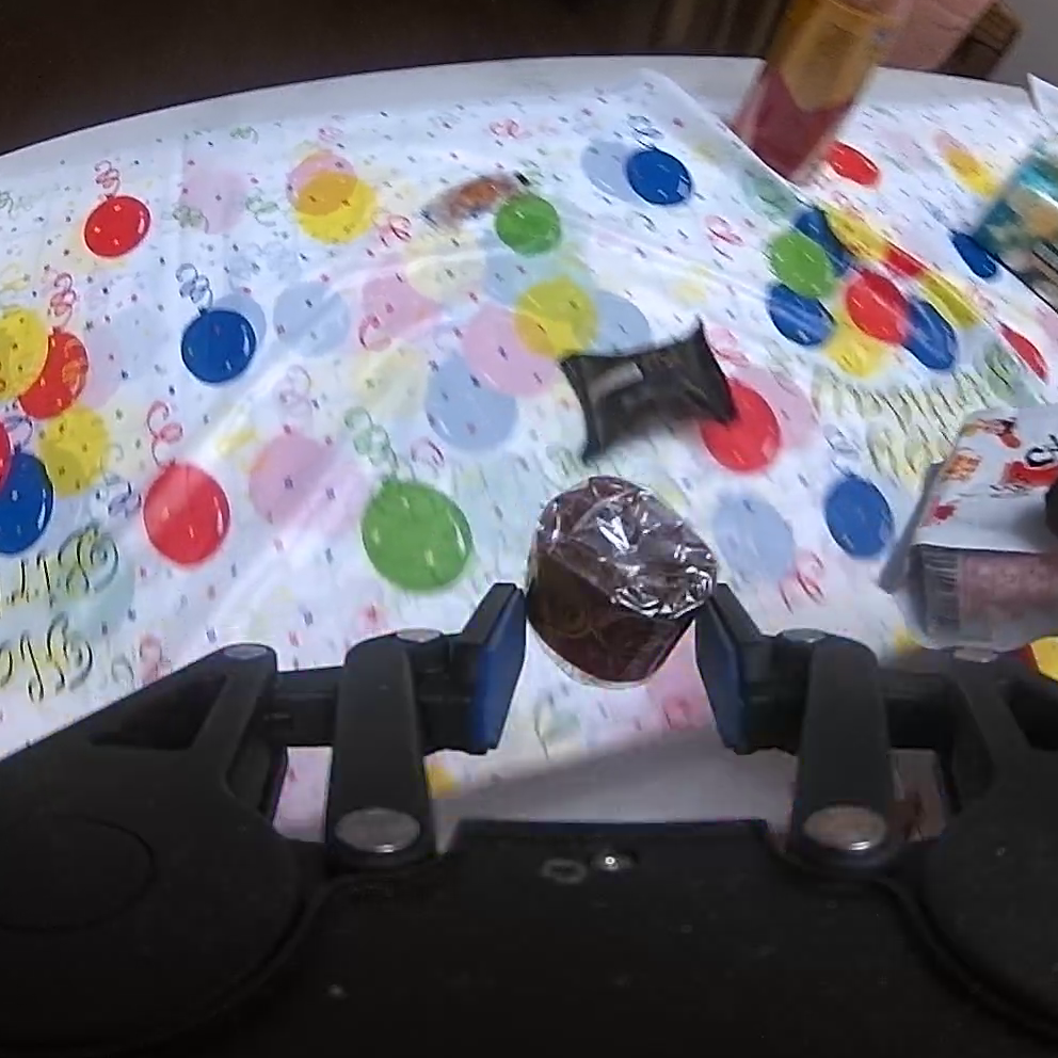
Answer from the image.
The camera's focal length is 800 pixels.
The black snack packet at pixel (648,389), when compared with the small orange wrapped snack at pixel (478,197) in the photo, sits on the right.
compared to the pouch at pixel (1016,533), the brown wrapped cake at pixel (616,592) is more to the left in this shot.
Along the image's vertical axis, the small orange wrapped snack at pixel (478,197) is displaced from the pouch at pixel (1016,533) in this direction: up.
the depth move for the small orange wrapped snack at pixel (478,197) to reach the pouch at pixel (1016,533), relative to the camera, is closer
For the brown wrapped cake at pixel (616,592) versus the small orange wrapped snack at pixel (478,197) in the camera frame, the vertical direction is down.
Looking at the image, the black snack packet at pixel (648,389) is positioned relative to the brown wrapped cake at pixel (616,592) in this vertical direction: up.
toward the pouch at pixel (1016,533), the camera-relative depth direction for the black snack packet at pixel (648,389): closer
